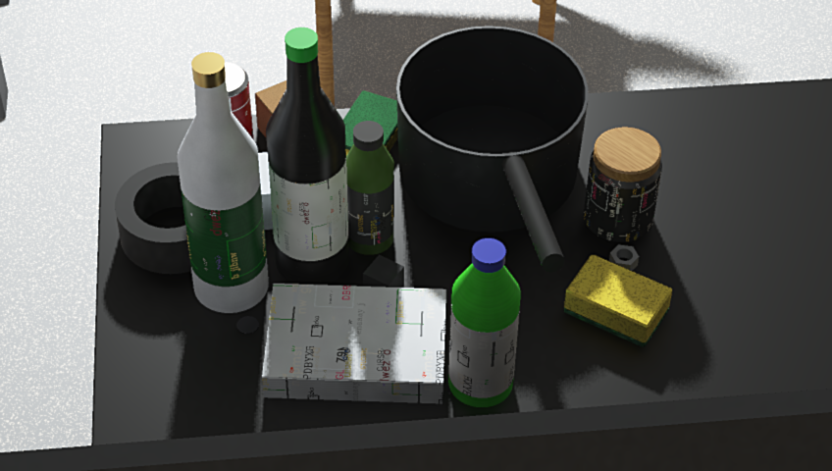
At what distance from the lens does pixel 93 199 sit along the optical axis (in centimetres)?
297.9

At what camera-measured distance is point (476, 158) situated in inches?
67.81

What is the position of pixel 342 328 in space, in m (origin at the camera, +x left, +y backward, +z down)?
(0.071, -1.672, 0.090)

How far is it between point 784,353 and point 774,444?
0.52 meters

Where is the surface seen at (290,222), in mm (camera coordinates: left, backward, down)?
(123, -1683, -13)

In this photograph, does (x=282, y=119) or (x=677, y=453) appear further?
(x=282, y=119)

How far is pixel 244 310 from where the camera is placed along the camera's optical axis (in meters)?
1.73

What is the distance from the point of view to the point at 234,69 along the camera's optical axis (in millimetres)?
1773

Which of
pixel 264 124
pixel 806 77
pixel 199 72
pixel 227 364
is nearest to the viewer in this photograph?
pixel 199 72

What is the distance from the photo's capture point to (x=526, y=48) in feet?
6.10

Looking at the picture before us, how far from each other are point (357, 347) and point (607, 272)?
0.878 feet

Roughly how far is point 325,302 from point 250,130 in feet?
0.75

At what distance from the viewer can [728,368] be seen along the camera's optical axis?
1.68 metres

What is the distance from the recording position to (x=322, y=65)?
2988 mm

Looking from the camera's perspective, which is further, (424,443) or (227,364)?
(227,364)

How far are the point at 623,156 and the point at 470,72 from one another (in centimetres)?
24.1

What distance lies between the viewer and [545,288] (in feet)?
5.74
